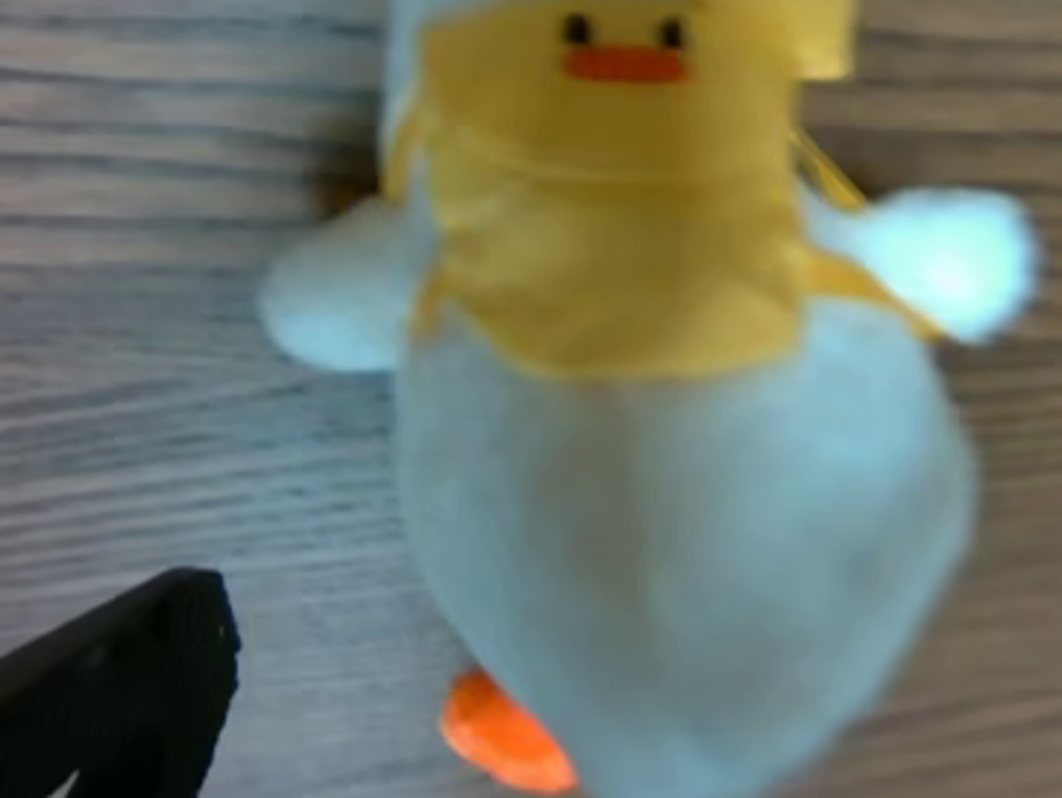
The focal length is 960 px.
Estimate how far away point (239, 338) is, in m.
0.152
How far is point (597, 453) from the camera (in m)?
0.096
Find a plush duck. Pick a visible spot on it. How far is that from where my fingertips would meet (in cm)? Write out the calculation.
Where the fingertips would meet: pixel (666, 624), depth: about 9.5 cm
Plush duck: pixel (649, 312), depth: about 9.7 cm
Forward = object depth - fingertip depth = 9.7 - 9.5 = 0.2 cm
Right of the fingertips: about -0.2 cm
Down from the fingertips: about -3.1 cm
Distance = sqrt(forward^2 + right^2 + down^2) = sqrt(0.2^2 + (-0.2)^2 + (-3.1)^2) = 3.1 cm
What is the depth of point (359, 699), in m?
0.185
